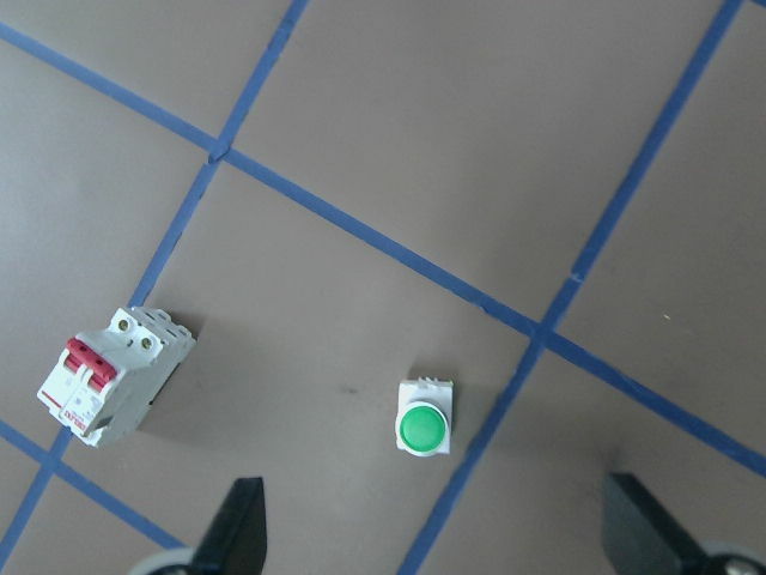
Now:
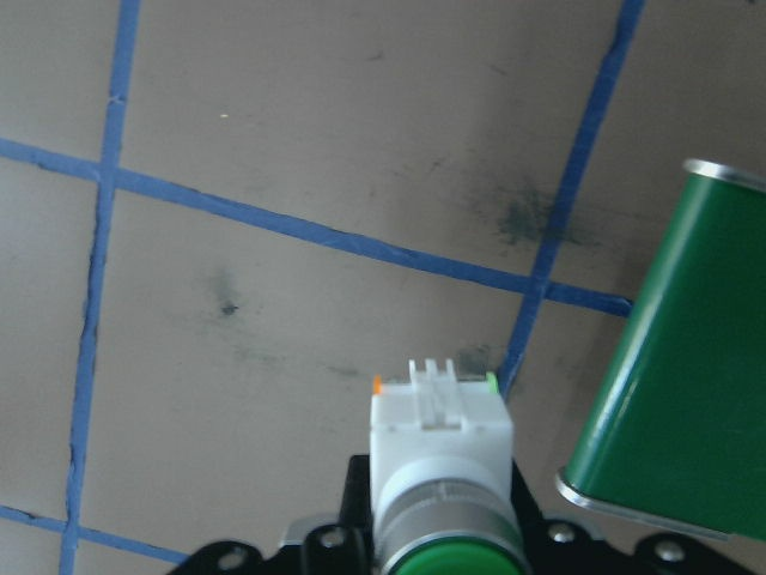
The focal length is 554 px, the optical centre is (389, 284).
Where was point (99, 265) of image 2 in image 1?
[501, 410]
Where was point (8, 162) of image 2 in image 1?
[456, 299]
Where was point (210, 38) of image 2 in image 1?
[677, 254]
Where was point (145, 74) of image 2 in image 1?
[609, 265]
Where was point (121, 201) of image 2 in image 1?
[545, 360]
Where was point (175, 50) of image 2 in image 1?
[643, 255]
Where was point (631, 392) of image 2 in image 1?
out of view
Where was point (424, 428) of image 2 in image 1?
out of view
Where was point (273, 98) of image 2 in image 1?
[716, 315]
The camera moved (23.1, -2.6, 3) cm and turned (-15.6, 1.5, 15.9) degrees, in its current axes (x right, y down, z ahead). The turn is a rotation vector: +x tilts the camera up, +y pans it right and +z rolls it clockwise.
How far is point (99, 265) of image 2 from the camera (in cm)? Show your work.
Same point in image 1: (501, 410)
Lens distortion: small
With the camera's turn undone = (501, 410) rotated by (15.6, -1.5, -15.9) degrees = (493, 226)
Shift in x = 493 - 99 = 394 px
Pixels from centre = 493 - 389 = 104 px
Depth = (focal length × move right - pixels from centre × move ahead) / shift = (554 × 23.1 - 104 × 3) / 394 = (12797.4 - 312) / 394 = 12485.4 / 394 = 31.7 cm
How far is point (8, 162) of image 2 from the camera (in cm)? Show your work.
Same point in image 1: (456, 299)
Lens distortion: small
With the camera's turn undone = (456, 299) rotated by (15.6, -1.5, -15.9) degrees = (424, 130)
Shift in x = 424 - 8 = 416 px
Pixels from centre = 424 - 389 = 35 px
Depth = (focal length × move right - pixels from centre × move ahead) / shift = (554 × 23.1 - 35 × 3) / 416 = (12797.4 - 105) / 416 = 12692.4 / 416 = 30.5 cm
